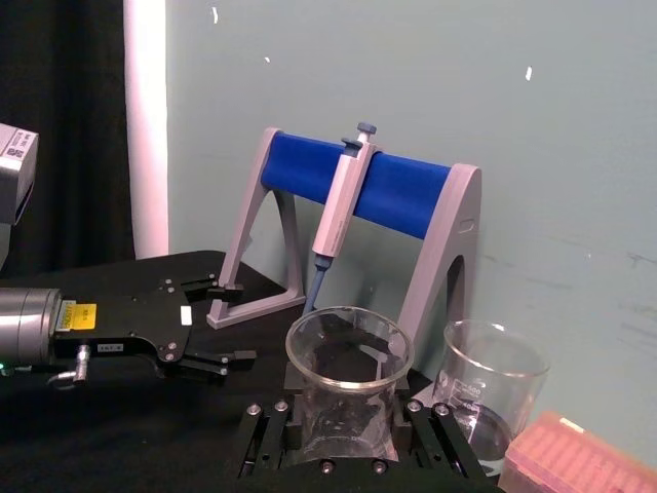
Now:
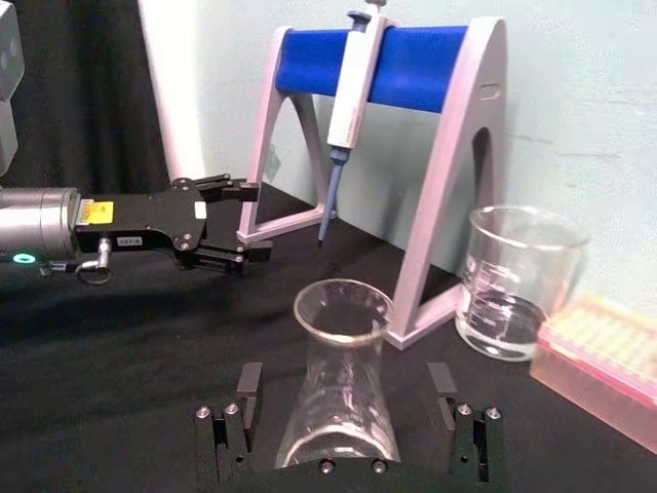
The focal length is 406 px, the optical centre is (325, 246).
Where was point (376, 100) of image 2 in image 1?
[361, 215]
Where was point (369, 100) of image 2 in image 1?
[354, 214]
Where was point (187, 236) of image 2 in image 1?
[172, 346]
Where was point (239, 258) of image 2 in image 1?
[224, 370]
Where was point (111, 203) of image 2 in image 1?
[94, 306]
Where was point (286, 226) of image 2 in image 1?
[258, 311]
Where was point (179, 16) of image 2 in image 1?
[162, 88]
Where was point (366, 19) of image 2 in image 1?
[358, 146]
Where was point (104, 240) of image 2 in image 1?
[83, 348]
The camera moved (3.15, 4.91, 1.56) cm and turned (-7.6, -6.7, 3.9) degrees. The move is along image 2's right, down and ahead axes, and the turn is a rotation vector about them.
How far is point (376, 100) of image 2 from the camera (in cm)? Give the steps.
Same point in image 1: (361, 215)
Lens distortion: small
With the camera's turn undone = (361, 215) rotated by (7.6, 6.7, -3.9) degrees = (407, 155)
Disparity in y = 155 - 100 = 55 px
Pixels from centre = 155 - 246 = -91 px
Depth = (focal length * move down - pixels from centre * move ahead) / disparity = (406 * 4.91 - (-91) * 1.56) / 55 = (1993.46 - (-141.96)) / 55 = 2135.42 / 55 = 38.8 cm
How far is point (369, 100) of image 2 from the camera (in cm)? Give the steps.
Same point in image 1: (354, 214)
Lens distortion: small
With the camera's turn undone = (354, 214) rotated by (7.6, 6.7, -3.9) degrees = (399, 154)
Disparity in y = 154 - 100 = 54 px
Pixels from centre = 154 - 246 = -92 px
Depth = (focal length * move down - pixels from centre * move ahead) / disparity = (406 * 4.91 - (-92) * 1.56) / 54 = (1993.46 - (-143.52)) / 54 = 2136.98 / 54 = 39.6 cm
